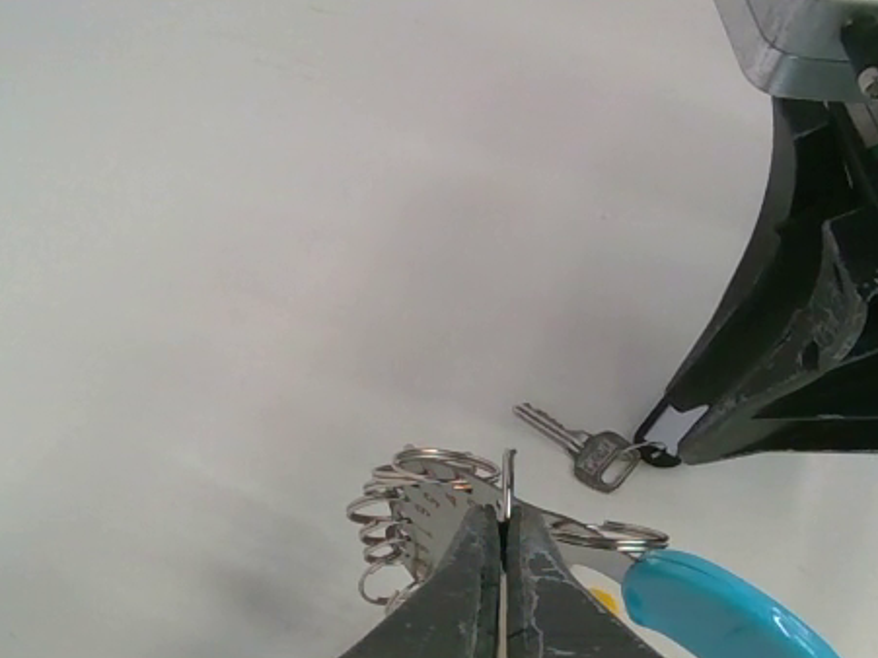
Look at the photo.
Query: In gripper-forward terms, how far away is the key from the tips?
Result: 0.116 m in the pointing direction.
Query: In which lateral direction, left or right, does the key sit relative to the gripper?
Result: Right!
